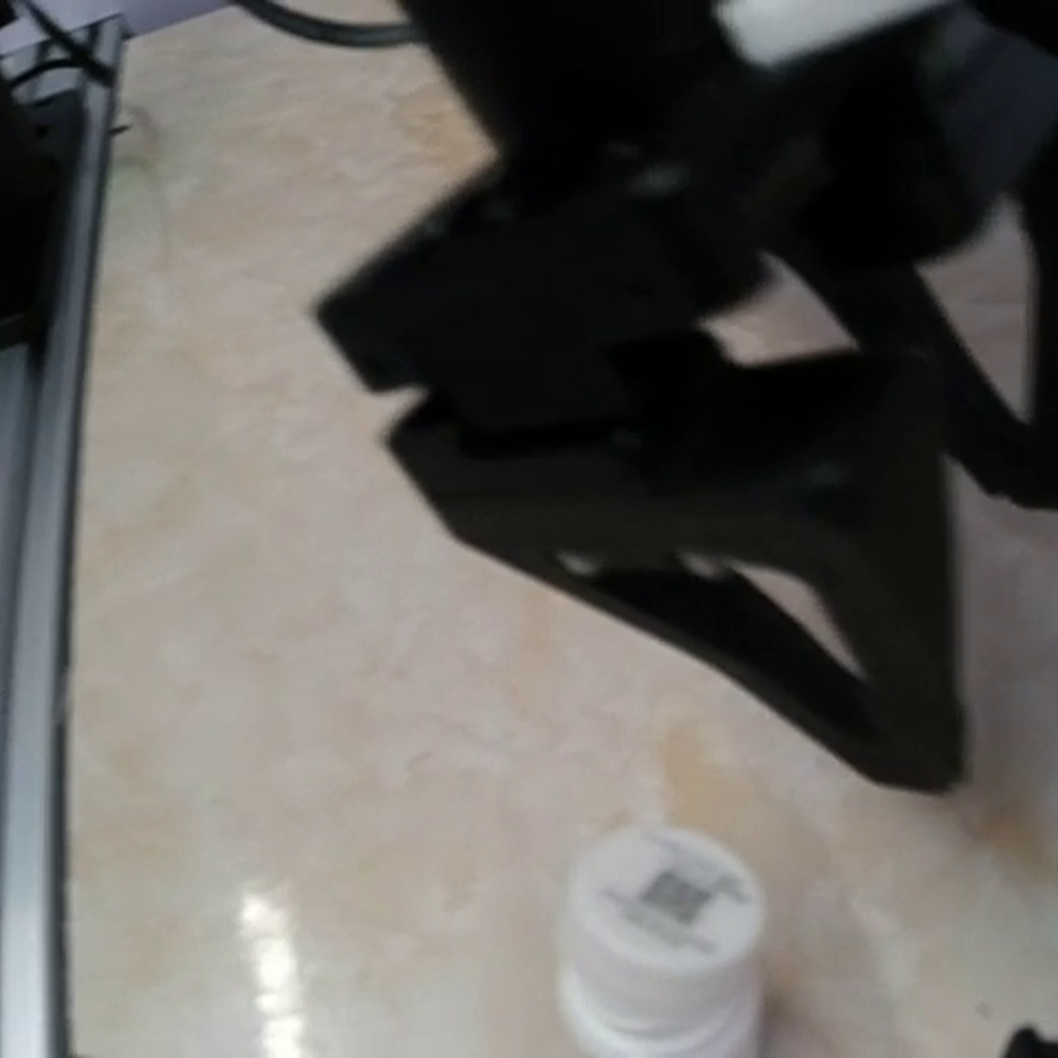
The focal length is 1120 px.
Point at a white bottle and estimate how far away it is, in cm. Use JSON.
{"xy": [664, 915], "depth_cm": 13.8}
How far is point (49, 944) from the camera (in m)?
0.208
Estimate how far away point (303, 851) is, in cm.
21.5
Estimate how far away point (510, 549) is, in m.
0.141
